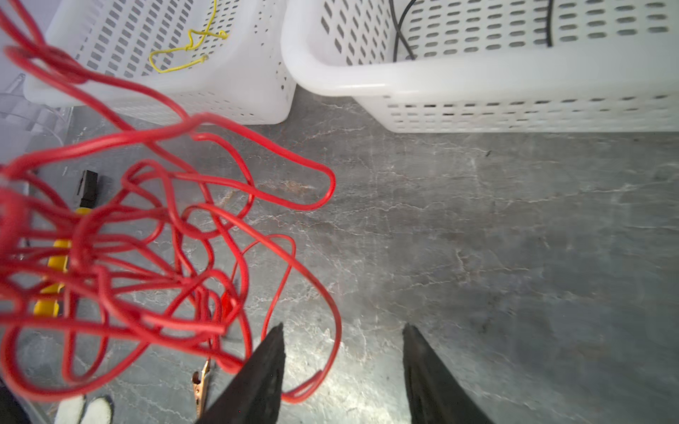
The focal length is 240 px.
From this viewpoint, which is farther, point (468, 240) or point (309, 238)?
point (309, 238)

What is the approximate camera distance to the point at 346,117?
22.4cm

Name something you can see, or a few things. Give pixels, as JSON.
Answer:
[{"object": "pale yellow cable", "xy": [184, 48]}]

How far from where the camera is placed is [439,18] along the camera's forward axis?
0.686 ft

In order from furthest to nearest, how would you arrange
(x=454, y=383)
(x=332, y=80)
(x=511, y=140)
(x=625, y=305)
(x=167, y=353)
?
(x=167, y=353), (x=511, y=140), (x=625, y=305), (x=332, y=80), (x=454, y=383)

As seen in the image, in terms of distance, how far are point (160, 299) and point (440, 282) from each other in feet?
0.88

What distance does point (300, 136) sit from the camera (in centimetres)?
23.5

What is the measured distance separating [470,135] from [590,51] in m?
0.11

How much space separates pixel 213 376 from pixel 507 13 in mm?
372

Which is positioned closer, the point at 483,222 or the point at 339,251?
the point at 483,222

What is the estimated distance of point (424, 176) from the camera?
0.19 m

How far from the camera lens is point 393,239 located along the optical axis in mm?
183

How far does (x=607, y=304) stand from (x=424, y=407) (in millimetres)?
141

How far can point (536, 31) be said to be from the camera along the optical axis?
0.18m

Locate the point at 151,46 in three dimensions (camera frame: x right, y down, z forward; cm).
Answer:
(-23.8, -18.3, 29.5)

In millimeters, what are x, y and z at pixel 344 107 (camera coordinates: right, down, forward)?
(2, -86, 227)

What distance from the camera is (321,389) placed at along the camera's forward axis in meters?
0.17

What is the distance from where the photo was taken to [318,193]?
0.21 metres
